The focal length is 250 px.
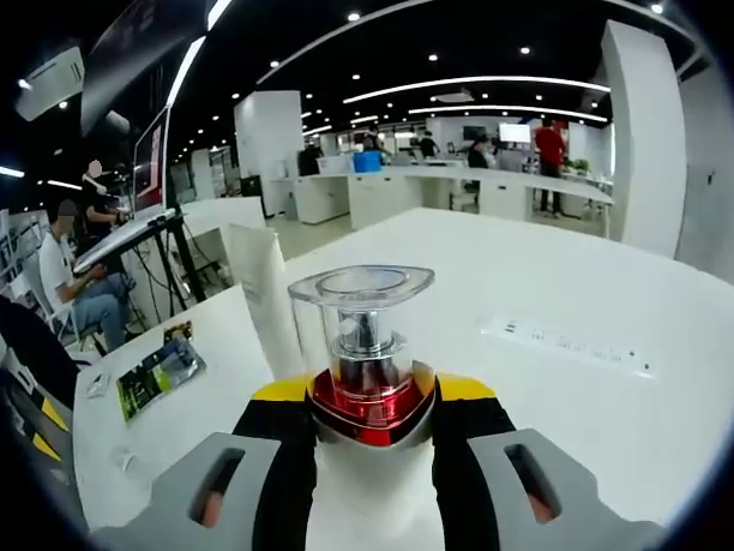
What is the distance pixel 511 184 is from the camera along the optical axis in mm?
1677

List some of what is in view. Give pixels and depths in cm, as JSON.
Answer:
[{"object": "tube", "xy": [265, 295], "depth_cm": 13.6}, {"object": "pump bottle", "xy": [362, 343], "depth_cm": 7.7}]

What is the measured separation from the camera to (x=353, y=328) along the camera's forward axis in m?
0.076

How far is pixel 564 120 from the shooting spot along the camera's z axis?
3.617 meters

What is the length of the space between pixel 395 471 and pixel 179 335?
407 mm

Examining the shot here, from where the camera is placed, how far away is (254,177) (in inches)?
156.98

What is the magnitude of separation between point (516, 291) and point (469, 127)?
5.216 m

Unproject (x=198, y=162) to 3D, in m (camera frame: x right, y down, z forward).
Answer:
(-3.488, -2.274, 3.999)

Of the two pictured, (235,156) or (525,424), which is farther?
(235,156)

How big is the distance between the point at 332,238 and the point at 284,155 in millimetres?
2297

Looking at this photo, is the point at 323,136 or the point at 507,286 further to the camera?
the point at 323,136

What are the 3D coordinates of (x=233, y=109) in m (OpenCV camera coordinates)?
(-2.823, -3.412, 3.918)

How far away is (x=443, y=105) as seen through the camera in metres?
4.448

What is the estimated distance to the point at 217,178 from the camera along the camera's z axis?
4336 millimetres

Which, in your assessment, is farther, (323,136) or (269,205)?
(323,136)

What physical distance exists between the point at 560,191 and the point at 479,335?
188.5 centimetres

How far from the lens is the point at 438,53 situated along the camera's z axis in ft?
8.588

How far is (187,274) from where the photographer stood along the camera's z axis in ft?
2.021
